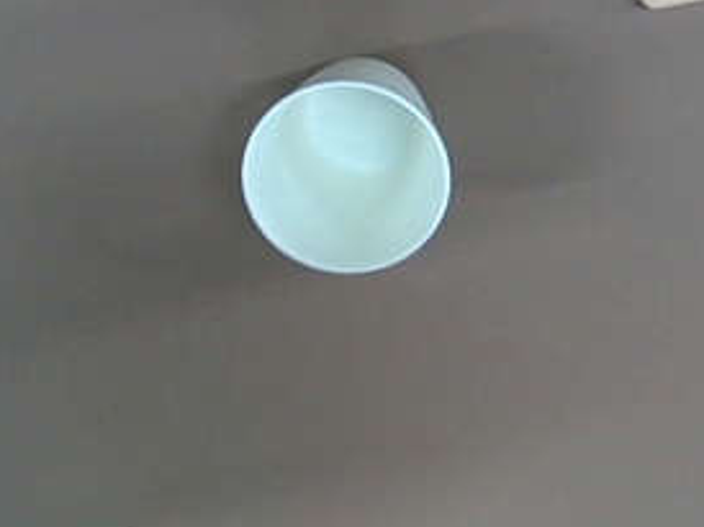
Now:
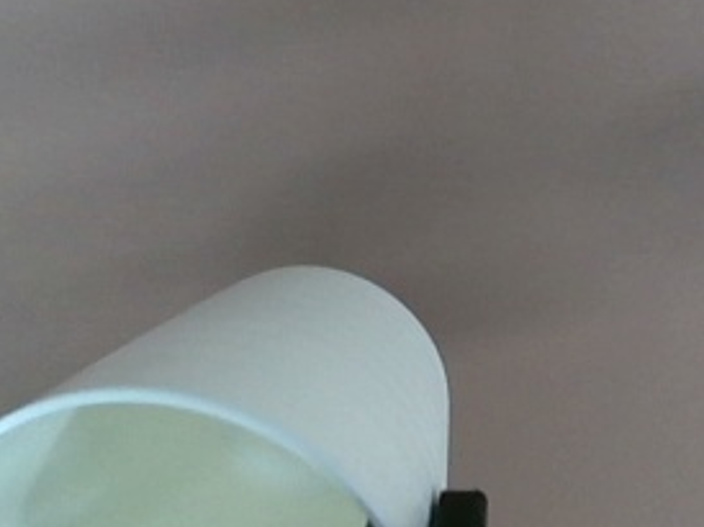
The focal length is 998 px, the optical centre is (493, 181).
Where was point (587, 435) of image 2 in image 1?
[447, 248]
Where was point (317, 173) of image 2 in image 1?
[256, 41]
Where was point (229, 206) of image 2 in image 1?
[189, 64]
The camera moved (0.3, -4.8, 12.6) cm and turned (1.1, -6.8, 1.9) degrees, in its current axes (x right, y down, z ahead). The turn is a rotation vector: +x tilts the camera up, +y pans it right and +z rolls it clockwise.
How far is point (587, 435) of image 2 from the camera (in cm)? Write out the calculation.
Match in image 1: (447, 248)
Lens distortion: small
Corrected for the turn = (447, 248) rotated by (-1.1, 6.8, -1.9) degrees = (568, 267)
Disparity in y = 267 − 435 = -168 px
Pixels from centre = 267 − 181 = 86 px
Depth = (focal length × move down − pixels from centre × move ahead) / disparity = (998 × (-4.8) − 86 × 12.6) / (-168) = (-4790.4 − 1083.6) / (-168) = -5874 / (-168) = 35.0 cm
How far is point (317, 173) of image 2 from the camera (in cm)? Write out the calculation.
Match in image 1: (256, 41)
Lens distortion: small
Corrected for the turn = (256, 41) rotated by (-1.1, 6.8, -1.9) degrees = (375, 69)
Disparity in y = 69 − 173 = -104 px
Pixels from centre = 69 − 181 = -112 px
Depth = (focal length × move down − pixels from centre × move ahead) / disparity = (998 × (-4.8) − (-112) × 12.6) / (-104) = (-4790.4 − (-1411.2)) / (-104) = -3379.2 / (-104) = 32.5 cm
